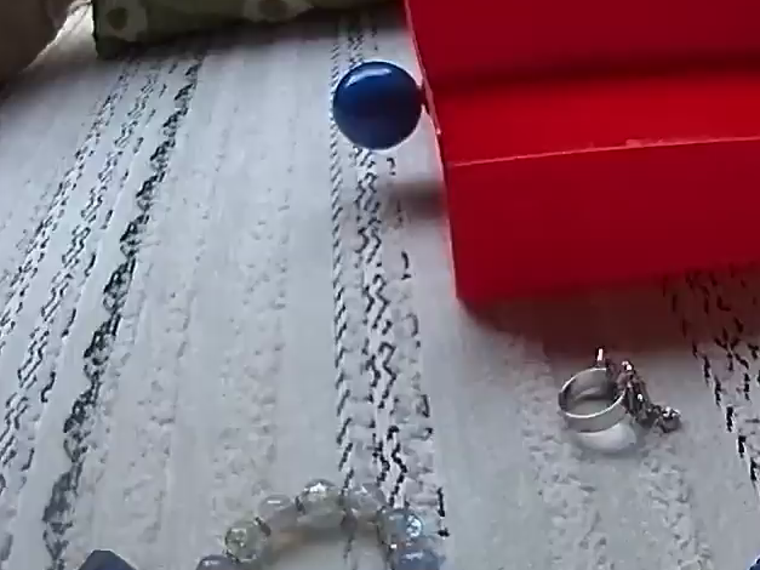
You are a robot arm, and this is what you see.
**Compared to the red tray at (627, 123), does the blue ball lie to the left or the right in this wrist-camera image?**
Left

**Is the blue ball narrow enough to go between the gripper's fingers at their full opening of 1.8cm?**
No

